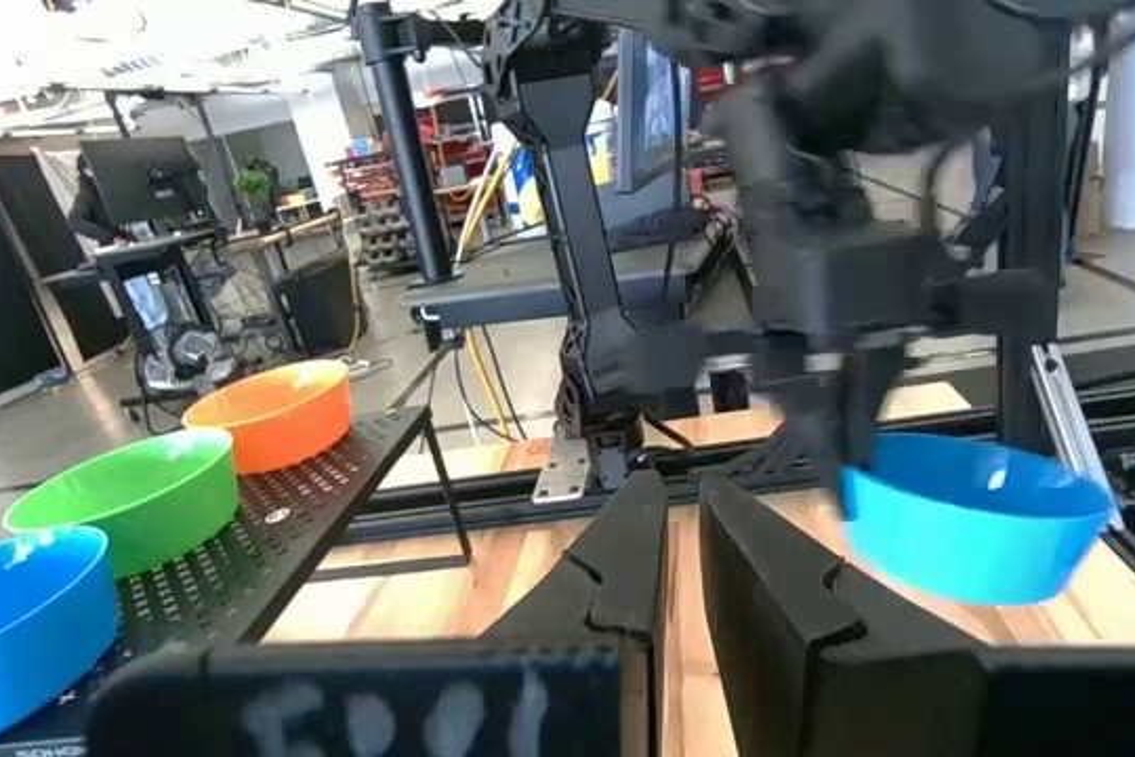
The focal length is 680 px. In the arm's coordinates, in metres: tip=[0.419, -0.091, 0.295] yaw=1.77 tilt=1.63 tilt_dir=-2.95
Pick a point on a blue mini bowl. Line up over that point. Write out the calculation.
Blue mini bowl: pixel (9, 652)
Where the gripper would land: below the image
Error right in the image ≈ -0.268 m
Error up in the image ≈ 0.123 m
Image right, in the arm's axes = (cos(yaw), sin(yaw)) = (cos(1.77), sin(1.77)) = (-0.198, 0.980)
Image up, in the arm's axes = (-sin(yaw), cos(yaw)) = (-0.980, -0.198)
Move = error right × image right + error up × image up = -0.268 × (-0.198, 0.980) + 0.123 × (-0.980, -0.198) = (-0.067, -0.287) m
New position = tip + move = (0.419, -0.091) + (-0.067, -0.287) = (0.352, -0.378) m
Distance to move = √((-0.067)² + (-0.287)²) = 0.295 m
Already lined up (within 0.02 m)? 0.295 ≥ 0.02, so no
